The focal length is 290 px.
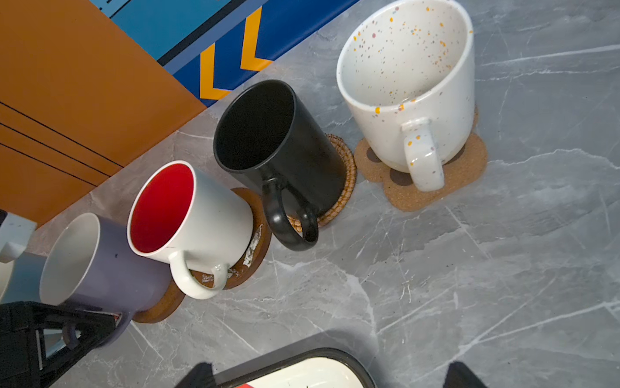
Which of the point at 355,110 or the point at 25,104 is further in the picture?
the point at 25,104

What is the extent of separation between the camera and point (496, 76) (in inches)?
10.33

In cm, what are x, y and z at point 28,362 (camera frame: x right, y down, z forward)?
(-20.3, 11.5, 22.5)

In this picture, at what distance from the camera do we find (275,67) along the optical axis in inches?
17.28

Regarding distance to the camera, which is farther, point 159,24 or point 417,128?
point 159,24

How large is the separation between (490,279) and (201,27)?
44.7cm

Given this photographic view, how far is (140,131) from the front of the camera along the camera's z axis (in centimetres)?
52.8

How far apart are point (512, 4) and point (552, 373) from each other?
309 millimetres

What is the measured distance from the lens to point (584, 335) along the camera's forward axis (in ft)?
0.54

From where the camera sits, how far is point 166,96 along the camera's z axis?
491mm

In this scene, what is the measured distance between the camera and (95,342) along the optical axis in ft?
0.92

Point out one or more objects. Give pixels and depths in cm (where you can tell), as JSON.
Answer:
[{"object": "tan rattan coaster", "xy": [350, 169], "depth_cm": 29.5}, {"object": "brown paw-print coaster", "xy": [423, 198]}, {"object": "round brown wooden disc", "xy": [163, 308], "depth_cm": 33.9}, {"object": "grey marbled table", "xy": [604, 228], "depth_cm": 18.0}, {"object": "lilac mug", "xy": [115, 269], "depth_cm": 29.6}]

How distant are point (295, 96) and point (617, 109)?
0.790ft

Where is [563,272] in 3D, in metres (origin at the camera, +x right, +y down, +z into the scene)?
(0.171, 0.049, 0.181)

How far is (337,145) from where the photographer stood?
0.32 metres

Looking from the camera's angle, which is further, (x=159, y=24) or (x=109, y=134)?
(x=109, y=134)

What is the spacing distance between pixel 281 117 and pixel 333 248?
4.81 inches

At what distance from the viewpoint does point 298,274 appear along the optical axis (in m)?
0.28
